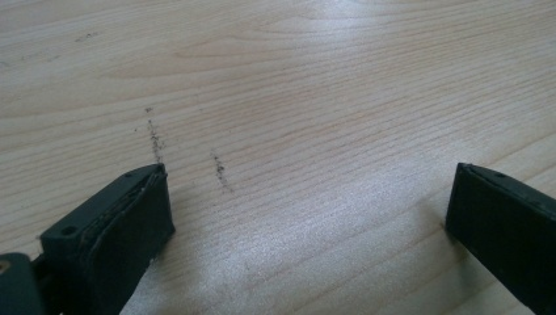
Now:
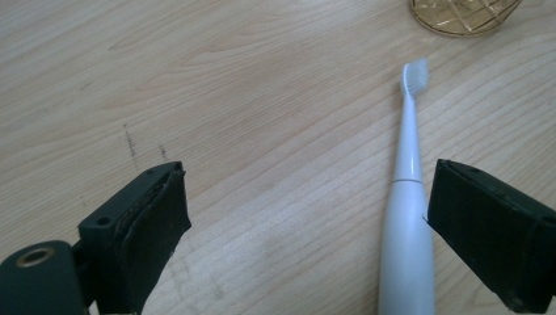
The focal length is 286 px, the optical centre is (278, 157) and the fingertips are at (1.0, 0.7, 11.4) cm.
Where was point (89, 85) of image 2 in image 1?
[94, 37]
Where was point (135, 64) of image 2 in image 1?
[177, 18]
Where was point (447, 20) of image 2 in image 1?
out of view
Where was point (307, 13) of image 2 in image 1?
out of view
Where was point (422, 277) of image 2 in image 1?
out of view
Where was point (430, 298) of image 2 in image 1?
out of view
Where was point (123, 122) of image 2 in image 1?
[146, 105]
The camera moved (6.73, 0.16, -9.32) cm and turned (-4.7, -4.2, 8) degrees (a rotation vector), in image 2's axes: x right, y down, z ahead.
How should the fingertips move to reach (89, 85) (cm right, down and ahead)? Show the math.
In image 1: (94, 37)
Lens distortion: small
Without the rotation = (94, 37) rotated by (4.7, 4.2, -8) degrees = (101, 40)
Disparity in y = 40 − 85 = -45 px
Pixels from centre = 40 − 157 = -117 px
Depth = (focal length × move down − pixels from centre × move ahead) / disparity = (286 × 0.16 − (-117) × (-9.32)) / (-45) = (45.76 − 1090.44) / (-45) = -1044.68 / (-45) = 23.2 cm
Right of the camera ≈ -15.5 cm
Down from the camera ≈ -5.9 cm
From the fingertips = (right, down, depth) − fingertips = (-15.5, -5.9, 23.2) − (1.0, 0.7, 11.4) = (-16.5, -6.6, 11.8) cm
Is that point where the fingertips would close? no
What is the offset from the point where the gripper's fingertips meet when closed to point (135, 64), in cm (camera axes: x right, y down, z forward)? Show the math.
In image 1: (177, 18)
Lens distortion: small
Without the rotation = (177, 18) rotated by (4.7, 4.2, -8) degrees = (176, 6)
Disparity in y = 6 − 64 = -58 px
Pixels from centre = 6 − 157 = -151 px
Depth = (focal length × move down − pixels from centre × move ahead) / disparity = (286 × 0.16 − (-151) × (-9.32)) / (-58) = (45.76 − 1407.32) / (-58) = -1361.56 / (-58) = 23.5 cm
Right of the camera = (x − centre x) × depth / focal length = (135 − 278) × 23.5 / 286 = -11.8 cm
Down from the camera = (y − centre y) × depth / focal length = (64 − 157) × 23.5 / 286 = -7.6 cm
From the fingertips = (right, down, depth) − fingertips = (-11.8, -7.6, 23.5) − (1.0, 0.7, 11.4) = (-12.8, -8.3, 12.1) cm
Is that point where the fingertips would close? no
